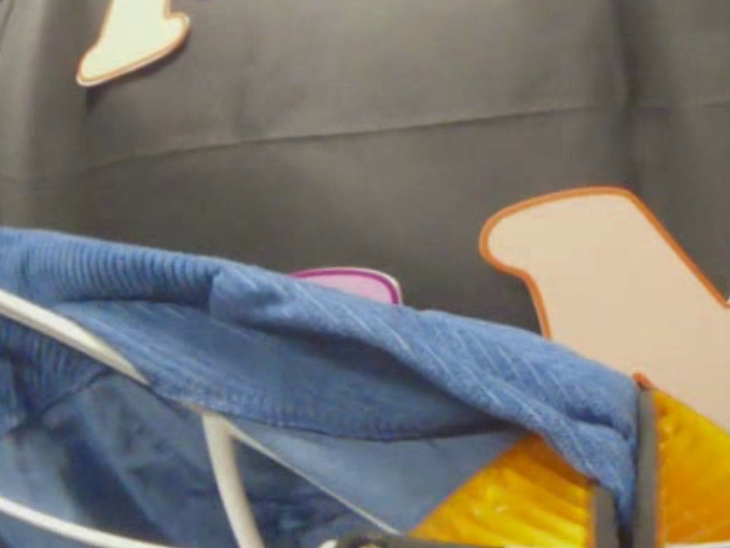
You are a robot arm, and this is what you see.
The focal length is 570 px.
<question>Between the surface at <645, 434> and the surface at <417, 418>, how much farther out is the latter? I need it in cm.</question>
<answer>Around 5.7 centimetres</answer>
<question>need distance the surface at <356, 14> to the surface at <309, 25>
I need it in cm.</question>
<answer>Around 4.9 centimetres</answer>
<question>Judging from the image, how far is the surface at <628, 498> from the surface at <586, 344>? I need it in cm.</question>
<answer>Around 31.0 centimetres</answer>
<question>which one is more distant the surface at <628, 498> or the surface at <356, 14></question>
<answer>The surface at <356, 14></answer>
